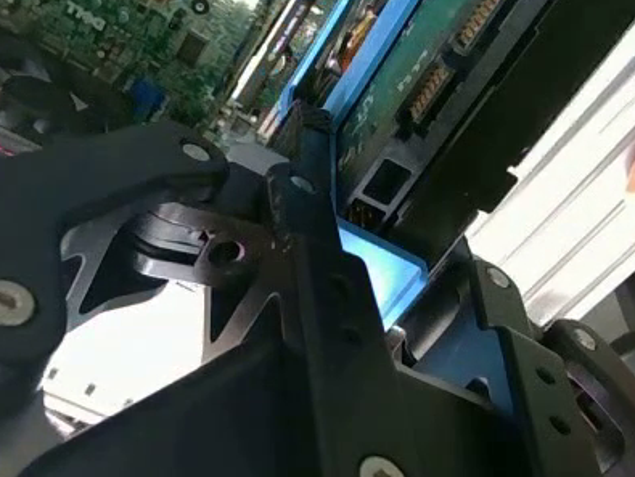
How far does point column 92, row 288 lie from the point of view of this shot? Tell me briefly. Roughly 9.9cm.
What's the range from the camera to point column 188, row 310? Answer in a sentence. It's about 58.1cm away.
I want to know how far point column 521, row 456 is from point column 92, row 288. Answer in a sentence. The distance is about 6.6cm.
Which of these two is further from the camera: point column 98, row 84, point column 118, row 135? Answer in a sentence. That's point column 98, row 84.
